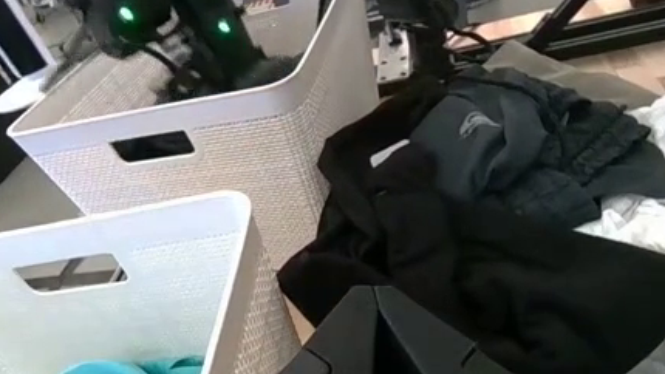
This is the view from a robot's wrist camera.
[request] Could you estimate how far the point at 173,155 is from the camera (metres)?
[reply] 0.465
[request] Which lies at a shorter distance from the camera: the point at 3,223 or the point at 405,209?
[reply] point at 405,209
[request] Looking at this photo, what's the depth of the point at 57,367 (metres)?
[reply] 0.383
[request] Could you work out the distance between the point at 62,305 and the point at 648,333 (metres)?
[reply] 0.358
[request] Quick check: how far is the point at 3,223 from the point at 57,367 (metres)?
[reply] 2.827
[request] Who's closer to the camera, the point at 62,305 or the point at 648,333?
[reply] point at 648,333
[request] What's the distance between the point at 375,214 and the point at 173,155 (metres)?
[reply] 0.219
